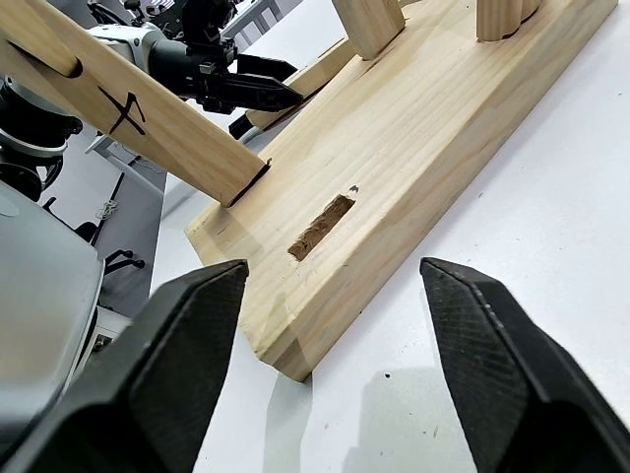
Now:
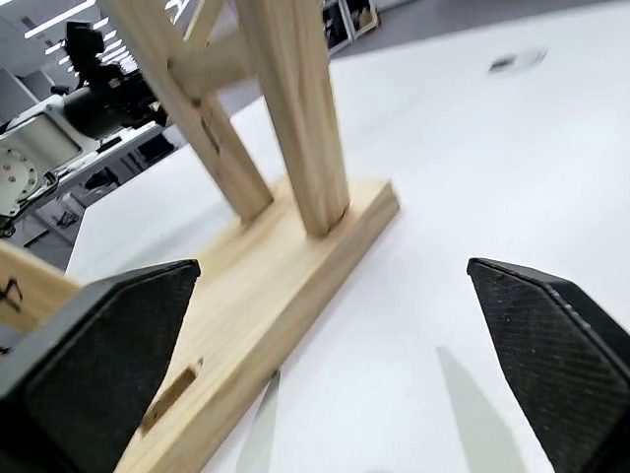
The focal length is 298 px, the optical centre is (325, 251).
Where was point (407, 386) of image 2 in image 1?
out of view
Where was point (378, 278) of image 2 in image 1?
[605, 81]
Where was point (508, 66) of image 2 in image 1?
out of view
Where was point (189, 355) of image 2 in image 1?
[335, 185]
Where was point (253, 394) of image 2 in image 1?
[423, 228]
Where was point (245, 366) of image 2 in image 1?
[421, 186]
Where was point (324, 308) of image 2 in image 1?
[513, 131]
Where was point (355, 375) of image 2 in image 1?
[595, 196]
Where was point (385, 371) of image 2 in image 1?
out of view
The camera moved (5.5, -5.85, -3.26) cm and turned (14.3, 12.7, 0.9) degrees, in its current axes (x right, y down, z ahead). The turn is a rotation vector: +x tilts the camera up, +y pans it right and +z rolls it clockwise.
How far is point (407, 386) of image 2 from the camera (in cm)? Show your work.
Same point in image 1: out of view, so can't triangulate
Depth by eye ≈ 14.6 cm
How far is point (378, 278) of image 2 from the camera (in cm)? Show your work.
Same point in image 1: (605, 81)
Lens distortion: small
With the camera's turn undone = (605, 81) rotated by (-14.3, -12.7, -0.9) degrees = (481, 183)
Disparity in x = 481 − 378 = 103 px
Pixels from centre = 481 − 325 = 156 px
Depth = (focal length × move right − pixels from centre × move ahead) / disparity = (298 × 5.5 − 156 × (-3.26)) / 103 = (1639 − (-508.56)) / 103 = 2147.56 / 103 = 20.9 cm
